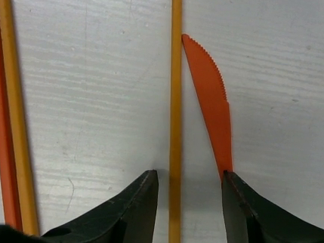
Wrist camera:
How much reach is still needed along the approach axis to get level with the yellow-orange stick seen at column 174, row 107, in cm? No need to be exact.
2 cm
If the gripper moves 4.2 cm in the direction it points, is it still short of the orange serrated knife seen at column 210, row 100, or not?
No
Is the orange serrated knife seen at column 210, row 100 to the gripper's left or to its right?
Right
